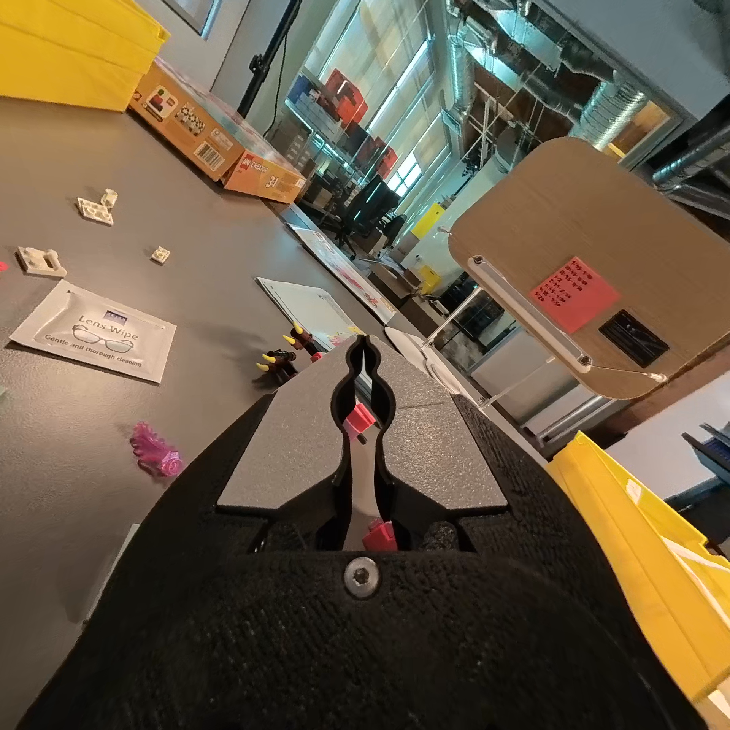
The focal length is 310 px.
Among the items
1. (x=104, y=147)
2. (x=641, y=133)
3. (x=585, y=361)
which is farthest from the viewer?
(x=641, y=133)

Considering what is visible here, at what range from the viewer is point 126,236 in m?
0.221

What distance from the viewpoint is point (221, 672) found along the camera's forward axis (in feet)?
0.134

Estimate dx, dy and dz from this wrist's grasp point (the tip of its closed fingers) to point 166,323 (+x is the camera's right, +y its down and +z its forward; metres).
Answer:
(-0.121, -0.012, 0.034)

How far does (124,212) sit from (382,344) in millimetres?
251

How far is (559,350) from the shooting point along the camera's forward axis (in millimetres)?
398

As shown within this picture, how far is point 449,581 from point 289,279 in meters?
0.365

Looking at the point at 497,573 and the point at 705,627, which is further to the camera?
the point at 705,627

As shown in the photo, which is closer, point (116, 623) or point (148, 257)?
point (116, 623)

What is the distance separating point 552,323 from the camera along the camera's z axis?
0.394m

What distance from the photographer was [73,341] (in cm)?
14.1

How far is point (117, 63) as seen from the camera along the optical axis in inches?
12.13

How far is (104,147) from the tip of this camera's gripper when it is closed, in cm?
33.6

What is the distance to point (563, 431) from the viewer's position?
13.149 ft

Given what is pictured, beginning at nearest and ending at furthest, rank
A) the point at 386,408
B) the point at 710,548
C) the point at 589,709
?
the point at 589,709, the point at 386,408, the point at 710,548

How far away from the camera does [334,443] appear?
80mm

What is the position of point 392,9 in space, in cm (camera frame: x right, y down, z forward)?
(32.4, -424.4, 365.5)

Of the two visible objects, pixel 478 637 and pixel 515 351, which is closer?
pixel 478 637

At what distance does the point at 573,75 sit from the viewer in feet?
10.450

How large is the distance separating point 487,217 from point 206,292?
40.4 cm

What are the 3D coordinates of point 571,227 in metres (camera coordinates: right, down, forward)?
(0.283, -0.188, 0.420)

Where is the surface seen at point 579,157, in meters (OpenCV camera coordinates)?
(0.299, -0.288, 0.427)

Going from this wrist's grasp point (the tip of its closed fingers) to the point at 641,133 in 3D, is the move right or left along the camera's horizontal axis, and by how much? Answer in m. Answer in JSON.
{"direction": "right", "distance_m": 2.810}

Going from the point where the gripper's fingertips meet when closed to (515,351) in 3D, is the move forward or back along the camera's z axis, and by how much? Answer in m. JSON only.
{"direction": "forward", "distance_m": 3.684}

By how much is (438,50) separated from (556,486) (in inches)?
260.55

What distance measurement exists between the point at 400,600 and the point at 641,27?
132.61 inches

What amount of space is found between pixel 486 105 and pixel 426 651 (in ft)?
19.234
